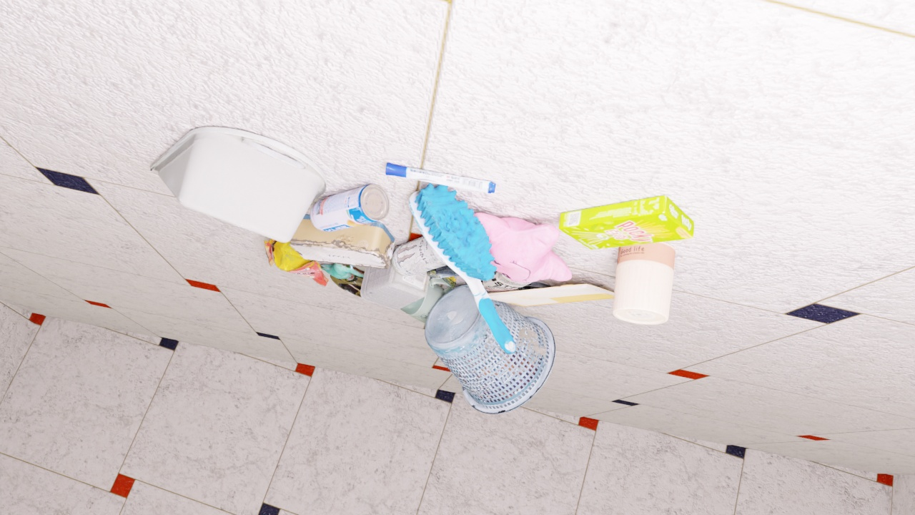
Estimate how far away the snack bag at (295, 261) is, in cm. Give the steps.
Opposite edges: (264, 245), (328, 279)
Actual size across the line of sight ≈ 14.3 cm
Size in the image = √((328 - 264)² + (279 - 245)²) = 72 px
Focal length ≈ 660 px
Depth = focal length · actual size / size in the image = 660 · 14.3 / 72 = 131.1 cm
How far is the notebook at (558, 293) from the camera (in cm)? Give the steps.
Opposite edges: (492, 300), (606, 289)
Actual size across the line of sight ≈ 20.8 cm
Size in the image = √((606 - 492)² + (300 - 289)²) = 115 px
Depth = focal length · actual size / size in the image = 660 · 20.8 / 115 = 119.4 cm
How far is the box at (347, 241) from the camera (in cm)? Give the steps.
Opposite edges: (292, 237), (391, 246)
Actual size across the line of sight ≈ 17.0 cm
Size in the image = √((391 - 292)² + (246 - 237)²) = 99 px
Depth = focal length · actual size / size in the image = 660 · 17.0 / 99 = 113.3 cm
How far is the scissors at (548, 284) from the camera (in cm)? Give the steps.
Opposite edges: (519, 288), (606, 288)
Actual size across the line of sight ≈ 16.3 cm
Size in the image = 606 - 519 = 87 px
Depth = focal length · actual size / size in the image = 660 · 16.3 / 87 = 123.7 cm
